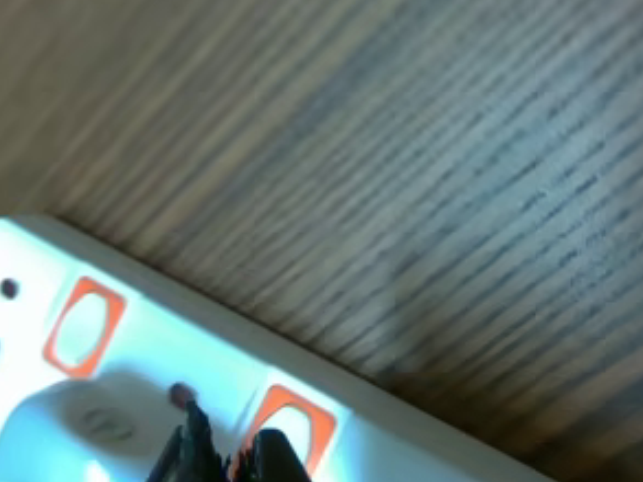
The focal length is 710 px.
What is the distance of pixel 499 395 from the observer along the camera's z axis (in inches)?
5.77

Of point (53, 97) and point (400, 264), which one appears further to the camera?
point (53, 97)

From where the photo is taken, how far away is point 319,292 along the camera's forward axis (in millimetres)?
161

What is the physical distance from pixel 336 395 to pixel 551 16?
8.4 cm

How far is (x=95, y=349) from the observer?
0.157m

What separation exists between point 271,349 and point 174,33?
0.265 feet

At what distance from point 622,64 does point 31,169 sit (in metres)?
0.149

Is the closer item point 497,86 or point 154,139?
point 497,86

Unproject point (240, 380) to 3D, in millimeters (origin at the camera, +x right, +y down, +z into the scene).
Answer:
(-17, 28, 146)

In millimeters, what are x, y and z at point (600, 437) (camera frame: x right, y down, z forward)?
(51, 36, 140)

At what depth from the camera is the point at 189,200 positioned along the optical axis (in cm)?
17.3

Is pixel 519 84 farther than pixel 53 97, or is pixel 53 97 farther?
pixel 53 97

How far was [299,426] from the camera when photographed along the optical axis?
5.52 inches

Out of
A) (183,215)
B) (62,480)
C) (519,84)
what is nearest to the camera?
(62,480)

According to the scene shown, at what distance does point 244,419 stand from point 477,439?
0.154ft

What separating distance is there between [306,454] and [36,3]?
0.141 metres

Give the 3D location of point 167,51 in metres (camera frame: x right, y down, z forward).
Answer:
(-0.038, -0.047, 0.173)

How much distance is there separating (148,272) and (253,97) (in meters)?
0.050

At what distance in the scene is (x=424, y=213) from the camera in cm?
15.0

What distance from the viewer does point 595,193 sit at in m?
0.137

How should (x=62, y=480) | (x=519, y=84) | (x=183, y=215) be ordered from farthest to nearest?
1. (x=183, y=215)
2. (x=519, y=84)
3. (x=62, y=480)

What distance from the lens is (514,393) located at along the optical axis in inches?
5.73

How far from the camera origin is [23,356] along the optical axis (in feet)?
0.535
